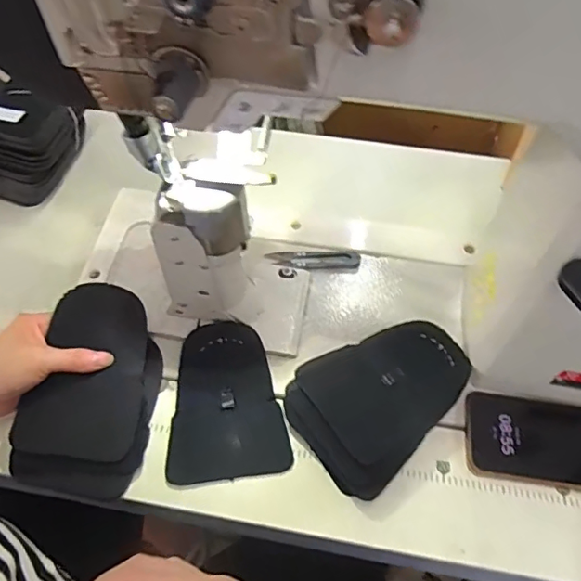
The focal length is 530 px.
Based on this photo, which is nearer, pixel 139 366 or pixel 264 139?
pixel 264 139

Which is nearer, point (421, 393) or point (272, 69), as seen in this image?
point (272, 69)

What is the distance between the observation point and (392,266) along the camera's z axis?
57.7 centimetres

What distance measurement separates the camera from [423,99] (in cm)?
26.4

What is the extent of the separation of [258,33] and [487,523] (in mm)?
398

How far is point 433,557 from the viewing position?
1.356 feet

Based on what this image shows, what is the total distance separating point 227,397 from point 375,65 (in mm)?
332

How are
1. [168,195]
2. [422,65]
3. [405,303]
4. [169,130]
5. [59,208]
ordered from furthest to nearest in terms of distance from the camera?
[59,208]
[405,303]
[168,195]
[169,130]
[422,65]

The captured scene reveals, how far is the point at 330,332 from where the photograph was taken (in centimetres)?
53.3

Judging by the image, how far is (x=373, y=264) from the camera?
0.573 meters

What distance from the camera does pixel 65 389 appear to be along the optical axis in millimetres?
459

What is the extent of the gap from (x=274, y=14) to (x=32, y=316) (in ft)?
1.155

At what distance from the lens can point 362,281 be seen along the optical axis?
22.11 inches

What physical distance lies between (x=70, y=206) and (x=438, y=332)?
451mm

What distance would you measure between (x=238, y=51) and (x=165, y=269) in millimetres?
246

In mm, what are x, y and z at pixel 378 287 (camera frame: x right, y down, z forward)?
(92, -3, 560)

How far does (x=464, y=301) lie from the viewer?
21.01 inches

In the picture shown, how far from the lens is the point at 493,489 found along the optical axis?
1.463 feet

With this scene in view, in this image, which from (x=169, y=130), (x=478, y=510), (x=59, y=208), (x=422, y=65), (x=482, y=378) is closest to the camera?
(x=422, y=65)

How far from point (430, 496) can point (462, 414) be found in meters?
0.084

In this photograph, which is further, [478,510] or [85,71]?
[478,510]

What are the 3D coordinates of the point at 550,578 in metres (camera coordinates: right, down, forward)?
(0.198, 0.219, 0.404)

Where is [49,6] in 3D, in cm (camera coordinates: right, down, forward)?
(-11.3, -13.3, 25.0)
